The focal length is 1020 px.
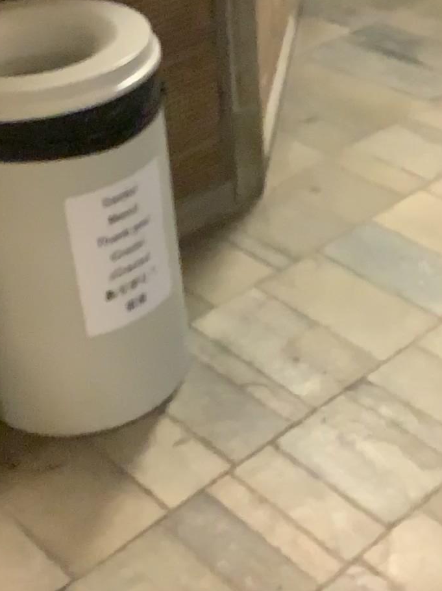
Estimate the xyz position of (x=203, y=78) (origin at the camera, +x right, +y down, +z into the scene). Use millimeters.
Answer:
(-43, -528, 2456)

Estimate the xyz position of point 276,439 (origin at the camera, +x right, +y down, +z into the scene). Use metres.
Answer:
(0.11, 0.28, 1.98)

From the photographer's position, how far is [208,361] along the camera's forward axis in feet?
7.15

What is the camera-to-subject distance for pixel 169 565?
174cm

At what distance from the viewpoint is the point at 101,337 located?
74.2 inches

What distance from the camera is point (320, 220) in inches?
103

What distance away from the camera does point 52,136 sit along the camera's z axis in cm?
166

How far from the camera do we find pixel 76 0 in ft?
6.43

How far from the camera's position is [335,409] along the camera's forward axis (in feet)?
6.66

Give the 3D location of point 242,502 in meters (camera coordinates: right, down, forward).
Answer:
(0.04, 0.37, 1.85)

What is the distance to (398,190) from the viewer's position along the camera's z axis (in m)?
2.70

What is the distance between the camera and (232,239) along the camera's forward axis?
8.43 feet
